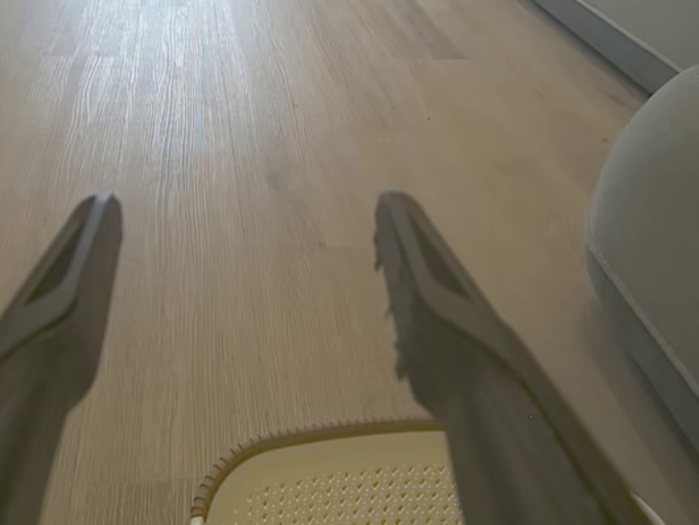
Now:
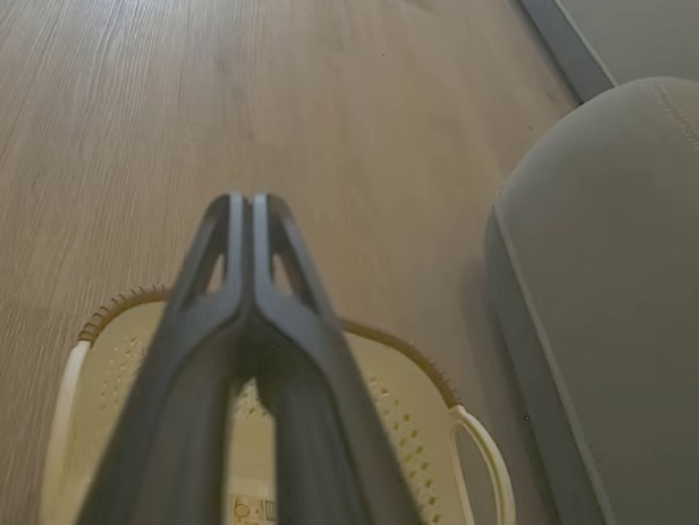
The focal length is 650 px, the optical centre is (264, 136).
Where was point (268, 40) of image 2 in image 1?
[315, 143]
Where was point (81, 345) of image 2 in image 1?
[194, 523]
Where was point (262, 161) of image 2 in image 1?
[338, 265]
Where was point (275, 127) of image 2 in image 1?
[344, 226]
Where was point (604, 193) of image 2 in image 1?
[686, 197]
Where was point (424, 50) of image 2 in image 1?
[472, 100]
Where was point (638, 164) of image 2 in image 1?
out of view
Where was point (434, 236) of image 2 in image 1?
[539, 287]
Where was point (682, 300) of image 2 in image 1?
out of view
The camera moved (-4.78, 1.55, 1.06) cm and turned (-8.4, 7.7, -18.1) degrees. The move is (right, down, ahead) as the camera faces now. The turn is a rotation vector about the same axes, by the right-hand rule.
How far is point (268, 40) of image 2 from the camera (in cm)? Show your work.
Same point in image 1: (315, 143)
Lens distortion: small
With the camera's turn undone = (315, 143) rotated by (8.4, -7.7, 18.1) degrees = (239, 51)
Disparity in x = 239 - 268 = -29 px
Pixels from centre = 239 - 264 = -25 px
Depth = (focal length × move right - pixels from centre × move ahead) / disparity = (650 × (-4.78) - (-25) × 1.06) / (-29) = (-3107 - (-26.5)) / (-29) = -3080.5 / (-29) = 106.2 cm
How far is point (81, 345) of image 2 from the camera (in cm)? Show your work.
Same point in image 1: (194, 523)
Lens distortion: small
With the camera's turn undone = (194, 523) rotated by (8.4, -7.7, 18.1) degrees = (14, 364)
Disparity in x = 14 - 81 = -67 px
Pixels from centre = 14 - 264 = -250 px
Depth = (focal length × move right - pixels from centre × move ahead) / disparity = (650 × (-4.78) - (-250) × 1.06) / (-67) = (-3107 - (-265)) / (-67) = -2842 / (-67) = 42.4 cm
